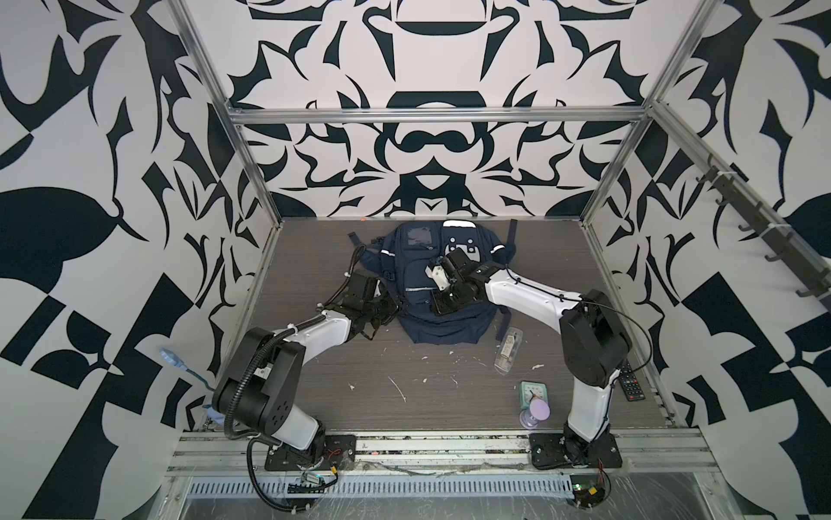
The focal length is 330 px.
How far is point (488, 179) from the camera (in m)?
1.177
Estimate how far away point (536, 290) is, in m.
0.586
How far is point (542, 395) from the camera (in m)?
0.820
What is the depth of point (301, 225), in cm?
122.6
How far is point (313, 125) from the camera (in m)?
0.998
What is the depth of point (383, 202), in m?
1.230
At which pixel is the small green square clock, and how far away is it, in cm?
(529, 391), 82.8 cm
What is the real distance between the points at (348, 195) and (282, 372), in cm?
84.1
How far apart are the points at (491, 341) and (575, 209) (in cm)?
67.6
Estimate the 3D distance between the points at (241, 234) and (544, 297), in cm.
93.8
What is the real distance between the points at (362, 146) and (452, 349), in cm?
68.7
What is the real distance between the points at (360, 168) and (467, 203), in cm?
42.0
